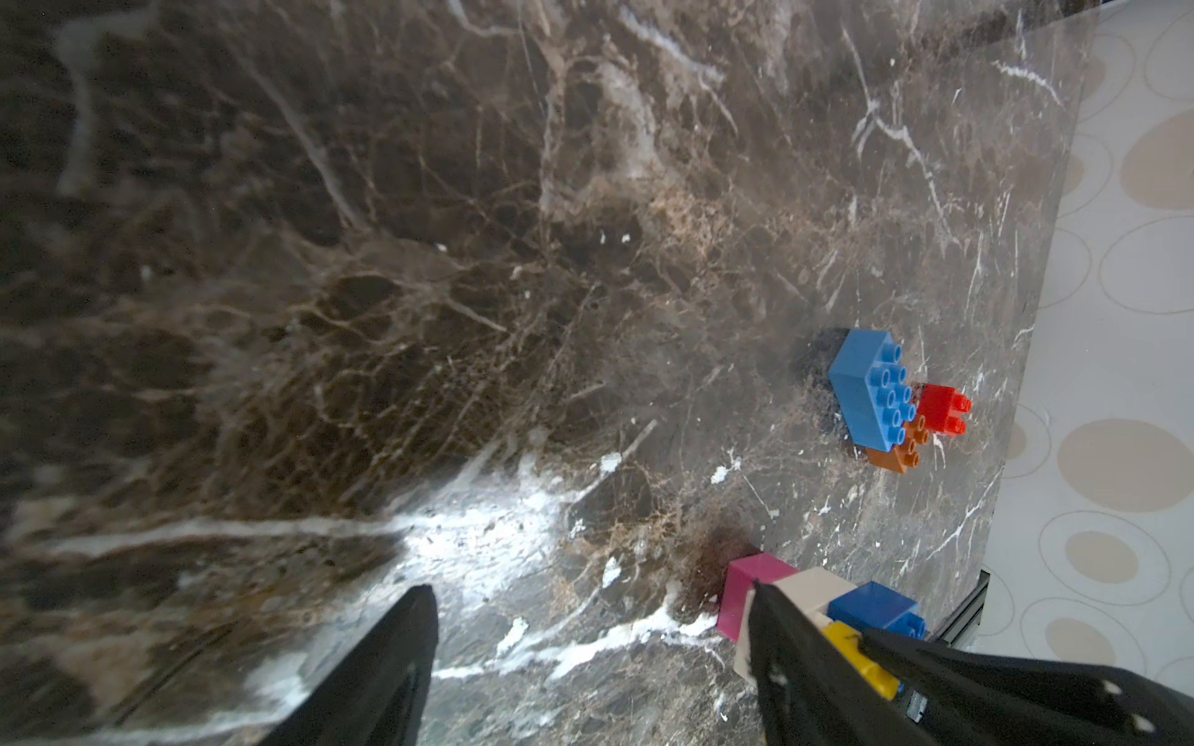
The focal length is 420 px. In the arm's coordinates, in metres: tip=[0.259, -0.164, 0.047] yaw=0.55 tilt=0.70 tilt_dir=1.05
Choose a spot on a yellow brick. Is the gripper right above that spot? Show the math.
Yellow brick: pixel (852, 638)
Going straight down, the gripper lands at: (516, 535)
Offset right in the picture ~ 0.113 m
Offset up in the picture ~ -0.054 m
Picture right, in the arm's axes = (cos(yaw), sin(yaw)) = (cos(0.55), sin(0.55)) = (0.853, 0.523)
Picture up, in the arm's axes = (-sin(yaw), cos(yaw)) = (-0.523, 0.853)
Move = offset right * picture right + offset up * picture up = 0.113 * (0.853, 0.523) + (-0.054) * (-0.523, 0.853) = (0.125, 0.013) m
Target = tip + move = (0.259, -0.164) + (0.125, 0.013) = (0.384, -0.151) m
Distance to move = sqrt(0.125**2 + 0.013**2) = 0.126 m
Lined up (within 0.02 m)? 0.126 >= 0.02, so no
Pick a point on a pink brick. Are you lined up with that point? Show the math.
Pink brick: pixel (760, 568)
Going straight down, the gripper lands at: (516, 535)
Offset right in the picture ~ 0.118 m
Offset up in the picture ~ -0.050 m
Picture right, in the arm's axes = (cos(yaw), sin(yaw)) = (cos(0.55), sin(0.55)) = (0.853, 0.523)
Picture up, in the arm's axes = (-sin(yaw), cos(yaw)) = (-0.523, 0.853)
Move = offset right * picture right + offset up * picture up = 0.118 * (0.853, 0.523) + (-0.050) * (-0.523, 0.853) = (0.127, 0.019) m
Target = tip + move = (0.259, -0.164) + (0.127, 0.019) = (0.386, -0.145) m
Distance to move = sqrt(0.127**2 + 0.019**2) = 0.128 m
Lined up (within 0.02 m)? 0.128 >= 0.02, so no
